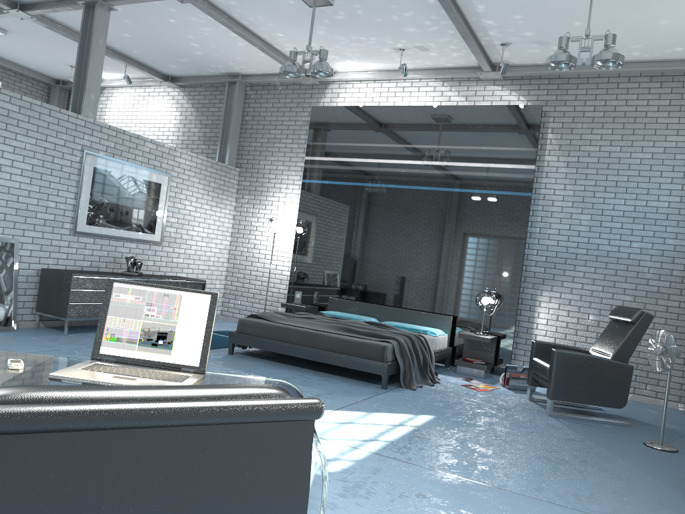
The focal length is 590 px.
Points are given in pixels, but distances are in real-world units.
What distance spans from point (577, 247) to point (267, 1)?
4.75m

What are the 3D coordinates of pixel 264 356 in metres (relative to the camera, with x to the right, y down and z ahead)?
(-0.89, 1.14, 6.78)

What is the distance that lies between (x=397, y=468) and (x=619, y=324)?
11.4 feet

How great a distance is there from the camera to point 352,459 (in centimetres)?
356

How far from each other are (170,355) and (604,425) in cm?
471

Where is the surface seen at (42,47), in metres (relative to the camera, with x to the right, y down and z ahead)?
(-4.82, -3.37, 9.53)

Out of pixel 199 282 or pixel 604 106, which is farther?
pixel 199 282

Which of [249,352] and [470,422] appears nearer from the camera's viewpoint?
[470,422]

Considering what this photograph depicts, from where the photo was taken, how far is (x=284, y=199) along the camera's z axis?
30.7 feet

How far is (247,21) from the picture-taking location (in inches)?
291

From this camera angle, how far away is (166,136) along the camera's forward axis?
1054 cm

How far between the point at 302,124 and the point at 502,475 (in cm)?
682

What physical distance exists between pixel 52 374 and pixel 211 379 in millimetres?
487

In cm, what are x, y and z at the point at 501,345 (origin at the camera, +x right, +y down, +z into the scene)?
(203, 113, 759)

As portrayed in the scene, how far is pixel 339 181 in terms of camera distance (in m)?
8.78

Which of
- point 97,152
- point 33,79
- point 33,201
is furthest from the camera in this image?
point 33,79

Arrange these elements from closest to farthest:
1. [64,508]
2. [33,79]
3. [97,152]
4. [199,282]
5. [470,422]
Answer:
[64,508] → [470,422] → [97,152] → [199,282] → [33,79]

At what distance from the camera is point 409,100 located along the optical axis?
8.54 m

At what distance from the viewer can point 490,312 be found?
768 cm

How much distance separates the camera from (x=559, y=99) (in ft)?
25.0

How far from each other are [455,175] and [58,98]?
8.15m

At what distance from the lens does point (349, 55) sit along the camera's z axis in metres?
8.12

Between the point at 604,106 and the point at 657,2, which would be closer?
the point at 657,2
